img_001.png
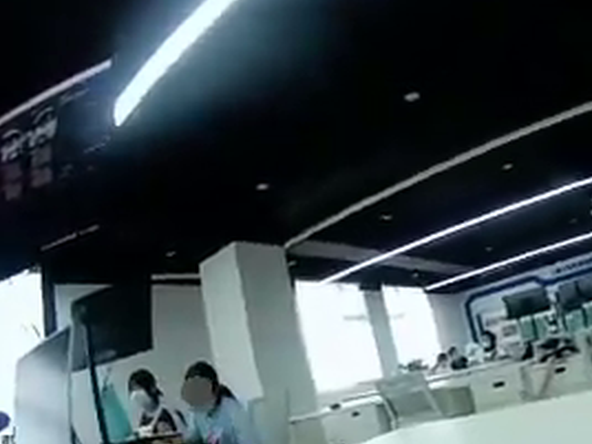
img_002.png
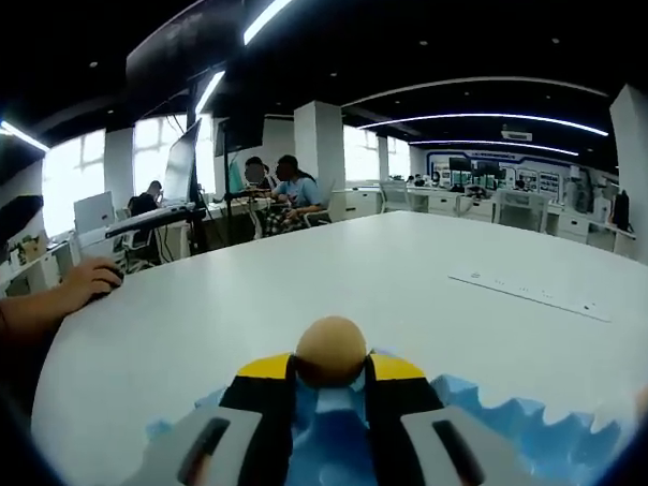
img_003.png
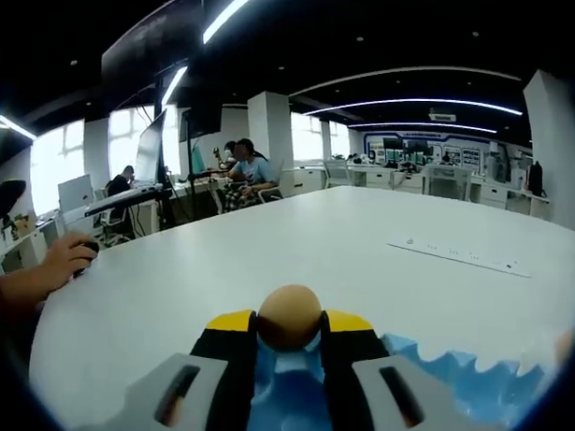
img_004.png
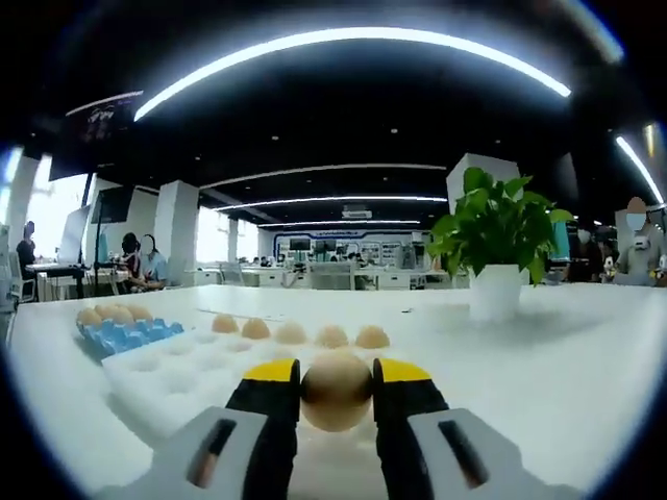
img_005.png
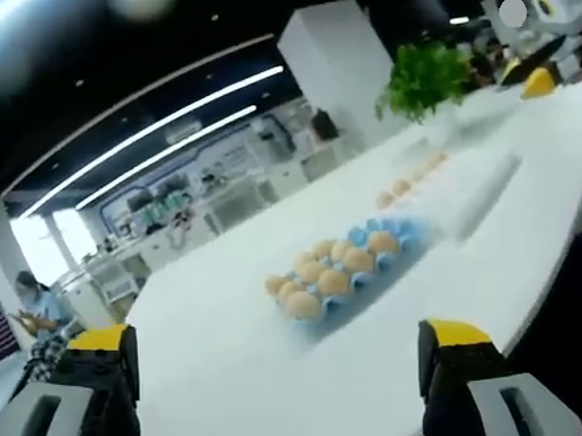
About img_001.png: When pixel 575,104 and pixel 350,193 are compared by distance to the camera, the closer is pixel 575,104.
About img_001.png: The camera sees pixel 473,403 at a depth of 2.57 metres.
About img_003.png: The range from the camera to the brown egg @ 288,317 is 0.09 metres.
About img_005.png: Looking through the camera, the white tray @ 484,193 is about 0.39 metres away.
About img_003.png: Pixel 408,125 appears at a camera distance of 4.56 metres.
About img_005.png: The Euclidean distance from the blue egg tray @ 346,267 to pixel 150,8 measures 3.13 metres.
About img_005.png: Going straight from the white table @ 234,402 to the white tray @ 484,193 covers 0.48 metres.
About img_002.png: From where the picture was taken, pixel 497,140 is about 3.93 metres away.
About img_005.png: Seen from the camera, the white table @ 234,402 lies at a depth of 0.28 metres.
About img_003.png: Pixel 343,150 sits 5.37 metres from the camera.
